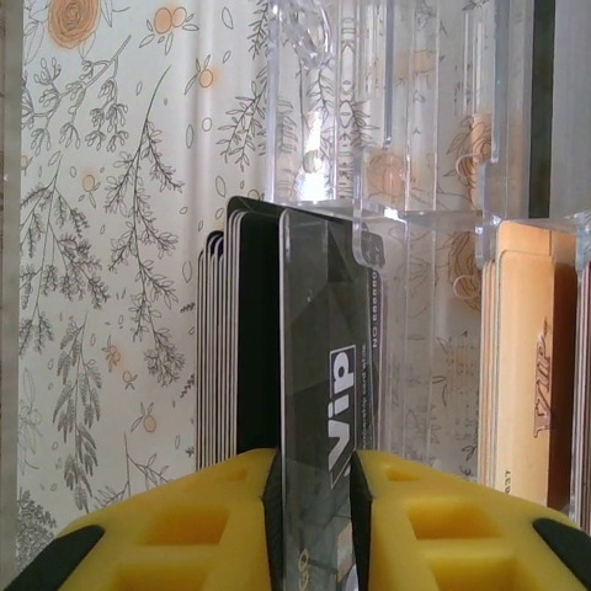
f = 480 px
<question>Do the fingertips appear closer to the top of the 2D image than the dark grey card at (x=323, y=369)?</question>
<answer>No.</answer>
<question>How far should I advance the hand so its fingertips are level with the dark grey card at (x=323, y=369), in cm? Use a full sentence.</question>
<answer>Projected onto the approach axis, the distance from the fingertips to the dark grey card at (x=323, y=369) comes to 1.3 centimeters.</answer>
